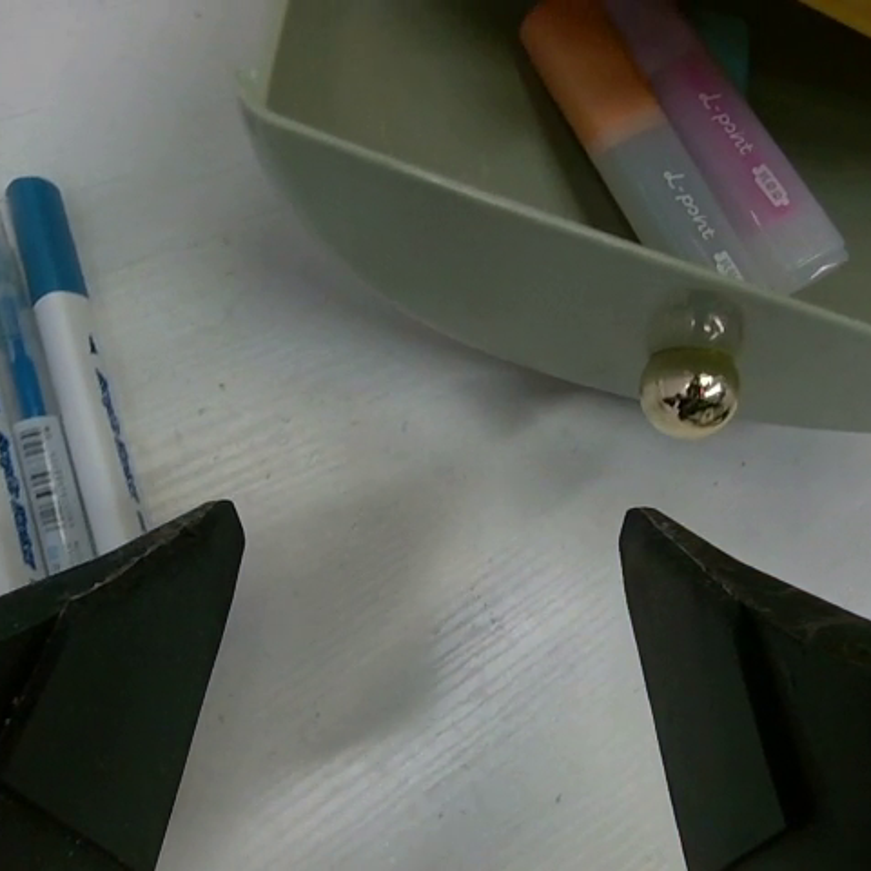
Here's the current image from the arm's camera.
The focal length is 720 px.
how far till the fingertips are even with the pale blue pen at (40, 443)
Answer in inches. Number only.
0.9
Approach-axis distance from fingertips to the small brass knob, please. Answer in inches. Number only.
1.2
Along the gripper's pointing direction, would the pink pen at (770, 207) lie beyond a 1.6 in advance?
yes
From the jaws, how far left or right is the pale blue pen at (40, 443) in inches?
left 3.6
